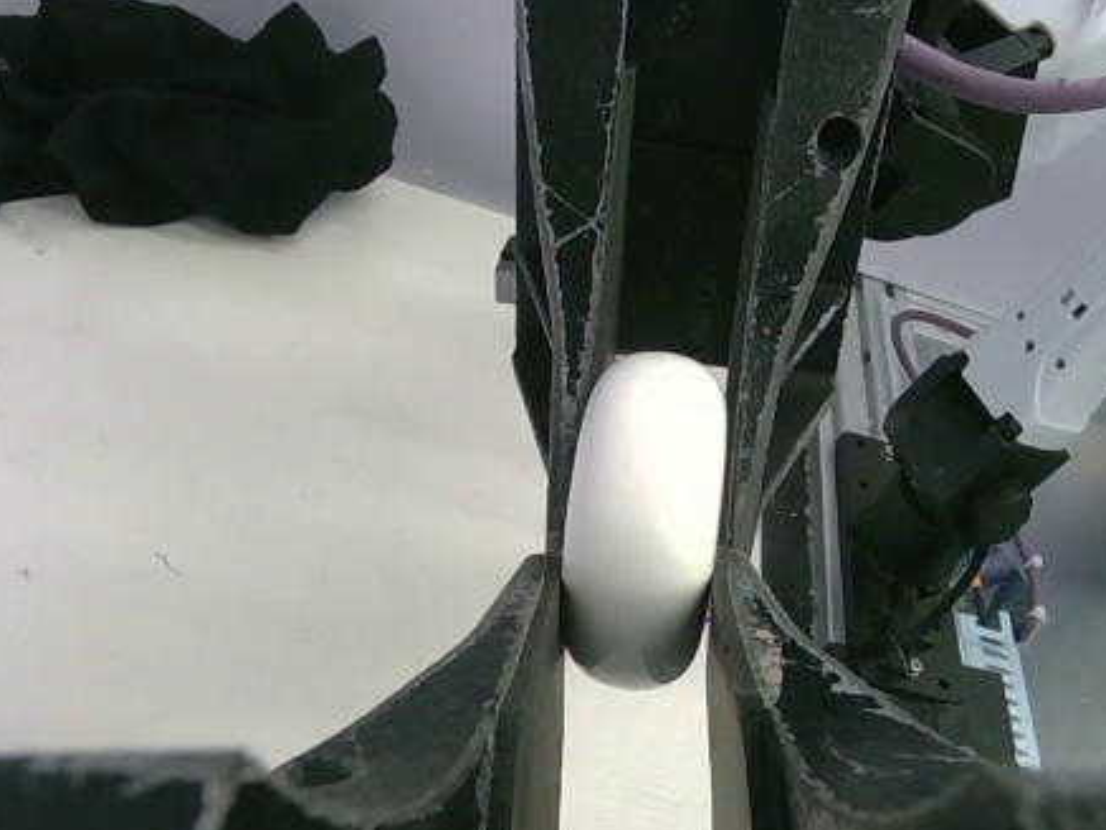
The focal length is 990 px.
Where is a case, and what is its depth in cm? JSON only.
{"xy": [641, 520], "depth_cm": 12.4}
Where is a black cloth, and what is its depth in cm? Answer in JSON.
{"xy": [142, 115], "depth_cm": 57.4}
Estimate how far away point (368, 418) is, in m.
0.568
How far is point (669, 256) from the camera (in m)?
0.208
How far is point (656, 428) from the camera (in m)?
0.129
